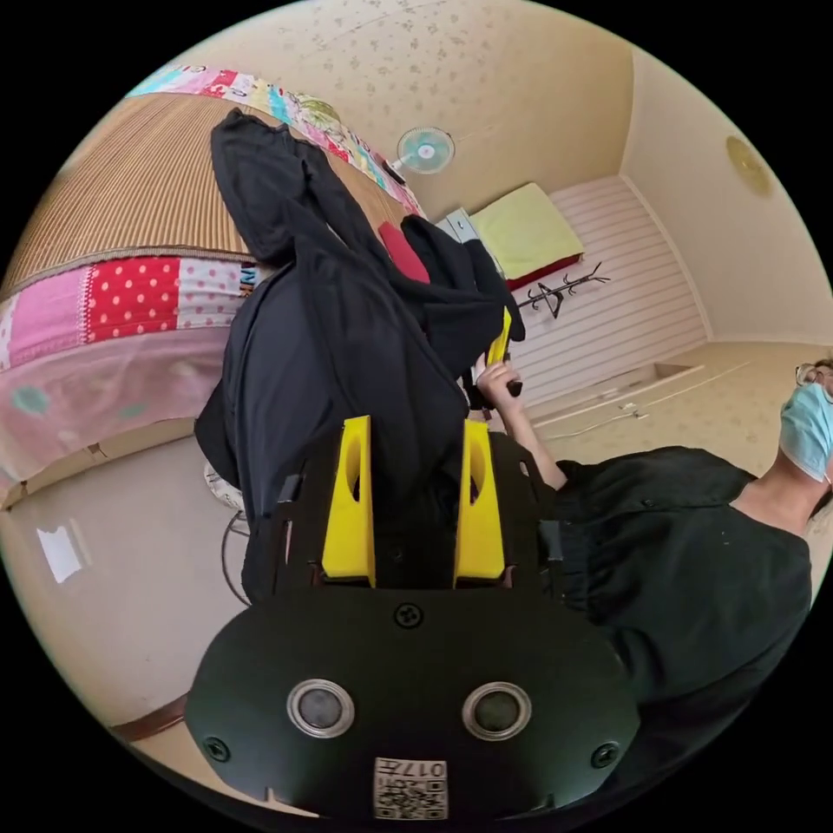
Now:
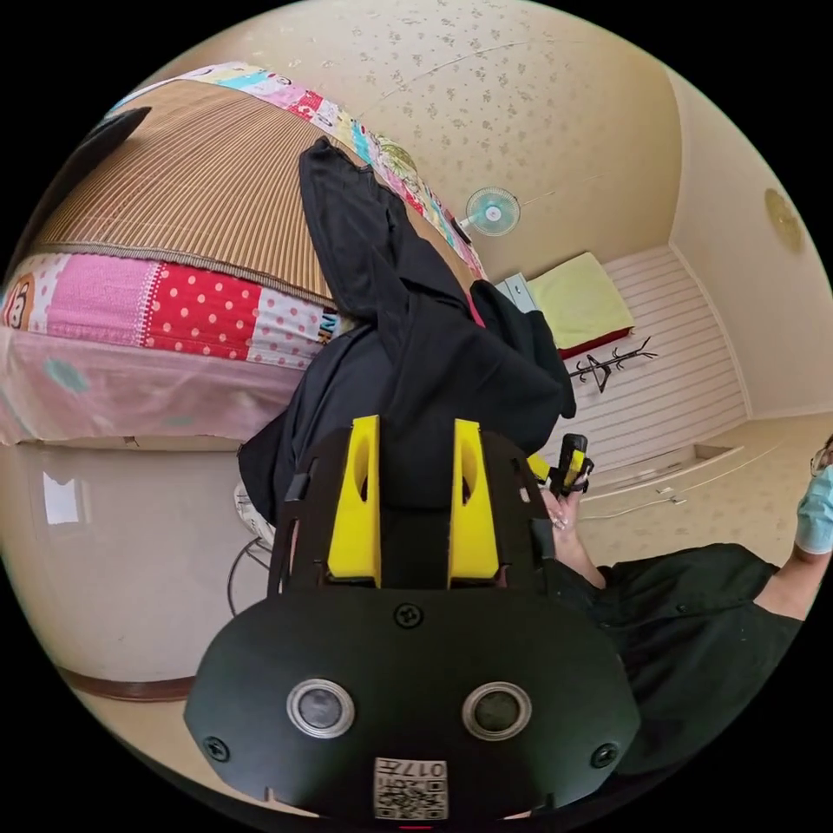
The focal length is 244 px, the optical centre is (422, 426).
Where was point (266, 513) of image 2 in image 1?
[234, 479]
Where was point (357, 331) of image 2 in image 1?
[274, 275]
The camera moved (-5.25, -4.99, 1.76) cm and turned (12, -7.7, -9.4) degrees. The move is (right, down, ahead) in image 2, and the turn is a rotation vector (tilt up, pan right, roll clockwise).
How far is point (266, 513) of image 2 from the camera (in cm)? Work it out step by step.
In image 1: (234, 479)
Lens distortion: too large to triangulate
Estimated depth ~ 48.7 cm
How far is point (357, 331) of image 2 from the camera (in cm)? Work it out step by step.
In image 1: (274, 275)
Lens distortion: too large to triangulate
Estimated depth ~ 34.8 cm
